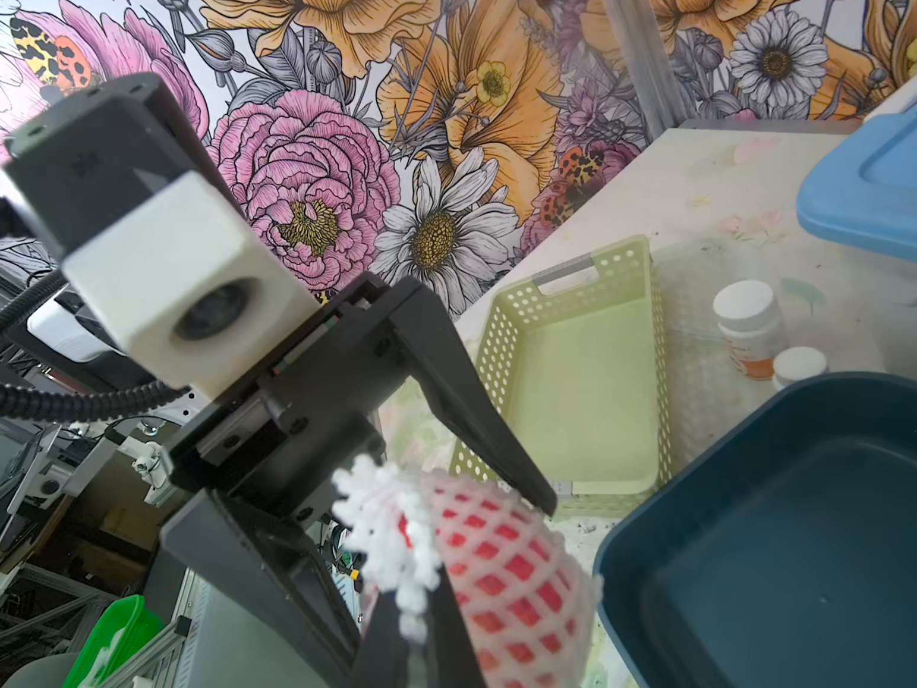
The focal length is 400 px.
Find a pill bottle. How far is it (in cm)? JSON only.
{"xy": [745, 305], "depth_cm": 33.1}
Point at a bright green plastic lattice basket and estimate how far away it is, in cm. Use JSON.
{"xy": [571, 350], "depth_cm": 53.1}
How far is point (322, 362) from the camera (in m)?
0.147
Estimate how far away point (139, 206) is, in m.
0.078
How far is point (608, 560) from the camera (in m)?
0.300
